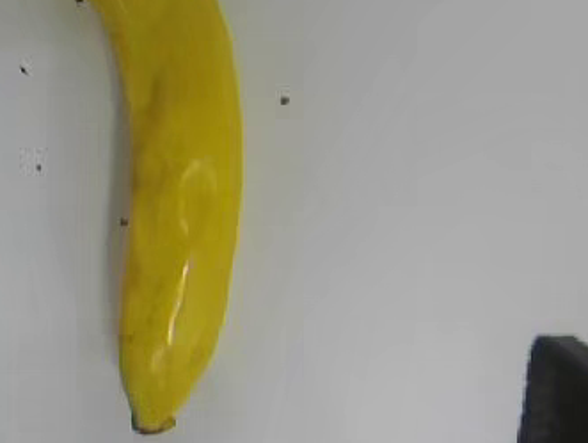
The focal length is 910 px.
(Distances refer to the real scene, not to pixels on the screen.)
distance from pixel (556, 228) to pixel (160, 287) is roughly 14 centimetres
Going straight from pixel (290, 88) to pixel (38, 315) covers 12 centimetres.
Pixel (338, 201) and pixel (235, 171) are 4 centimetres apart.
